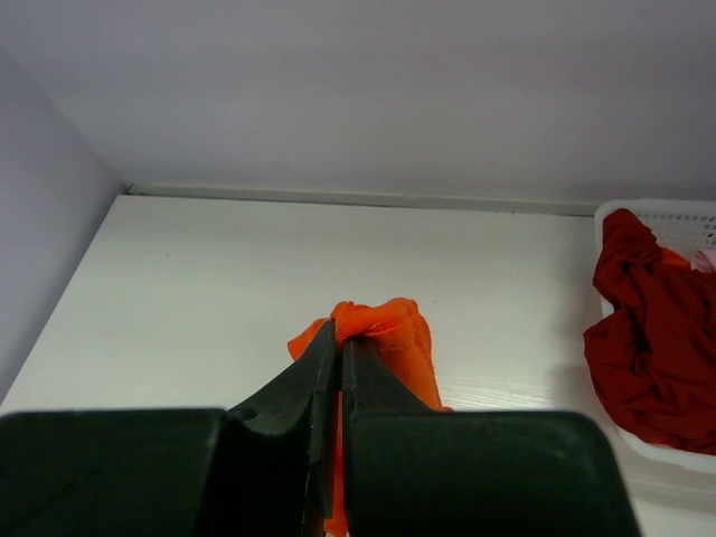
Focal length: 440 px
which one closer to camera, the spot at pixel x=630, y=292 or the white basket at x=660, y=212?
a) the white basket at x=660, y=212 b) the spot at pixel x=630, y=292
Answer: b
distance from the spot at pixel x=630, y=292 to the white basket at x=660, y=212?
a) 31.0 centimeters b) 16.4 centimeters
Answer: b
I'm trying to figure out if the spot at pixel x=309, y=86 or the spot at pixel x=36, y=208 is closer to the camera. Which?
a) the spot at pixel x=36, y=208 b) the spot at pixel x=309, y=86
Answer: b
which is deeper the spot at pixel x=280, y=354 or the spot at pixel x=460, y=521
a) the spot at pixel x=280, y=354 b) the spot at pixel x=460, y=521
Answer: a
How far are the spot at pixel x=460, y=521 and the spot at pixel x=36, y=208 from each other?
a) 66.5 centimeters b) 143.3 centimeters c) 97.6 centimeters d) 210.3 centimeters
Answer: c
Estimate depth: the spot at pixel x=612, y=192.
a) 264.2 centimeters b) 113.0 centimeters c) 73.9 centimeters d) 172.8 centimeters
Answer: c
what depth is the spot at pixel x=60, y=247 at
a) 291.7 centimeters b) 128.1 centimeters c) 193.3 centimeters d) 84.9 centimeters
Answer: d
